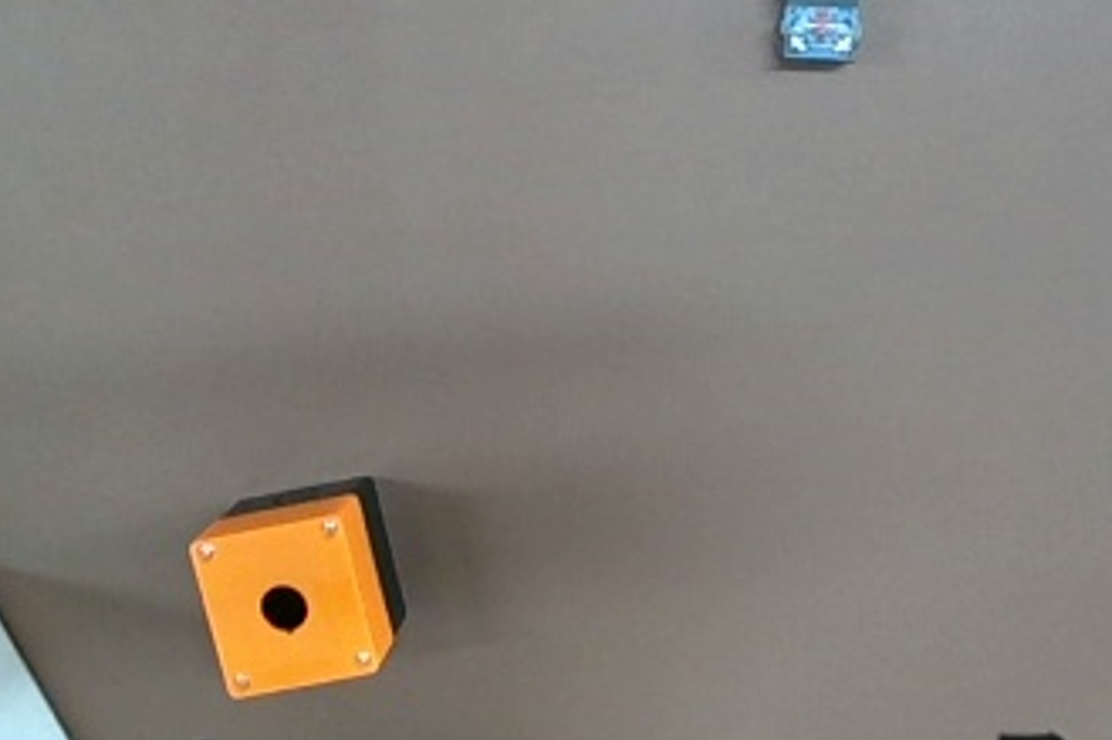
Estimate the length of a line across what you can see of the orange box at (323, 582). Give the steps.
True span ≈ 8.6 cm
Endpoints: (207, 612), (394, 565)
Span in pixels = sqrt((394 - 207)^2 + (612 - 565)^2) = 193 px
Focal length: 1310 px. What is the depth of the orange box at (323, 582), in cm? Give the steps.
Depth = focal length * true span / span in pixels = 1310 * 8.6 / 193 = 58.4 cm
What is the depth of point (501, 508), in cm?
64.9
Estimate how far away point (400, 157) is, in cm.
62.5
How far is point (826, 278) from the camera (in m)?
0.632
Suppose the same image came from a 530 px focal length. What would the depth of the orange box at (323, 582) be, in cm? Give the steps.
Depth = focal length * true span / span in pixels = 530 * 8.6 / 193 = 23.6 cm
